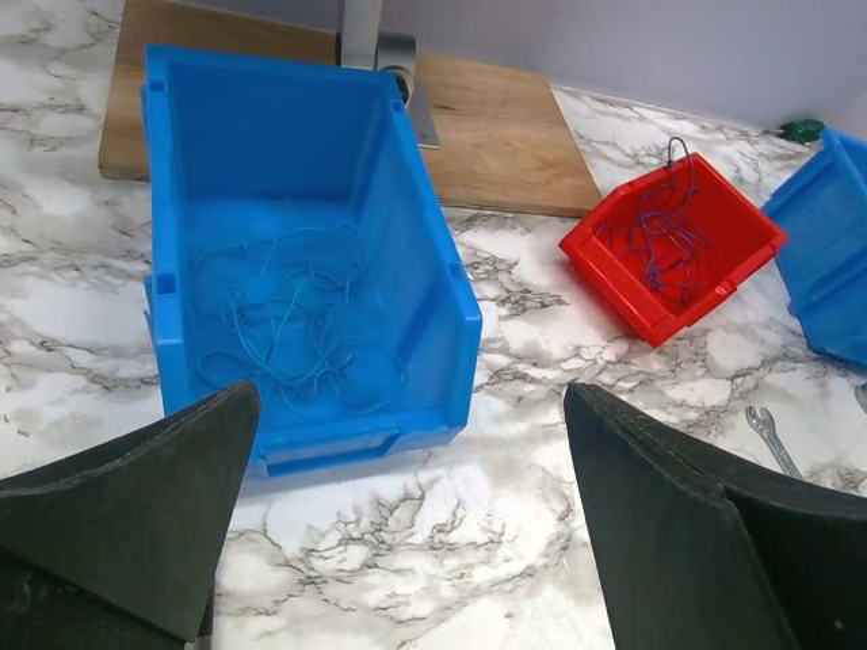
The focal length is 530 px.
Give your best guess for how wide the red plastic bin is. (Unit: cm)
12.2 cm
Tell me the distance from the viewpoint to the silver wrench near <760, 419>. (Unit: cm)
45.0 cm
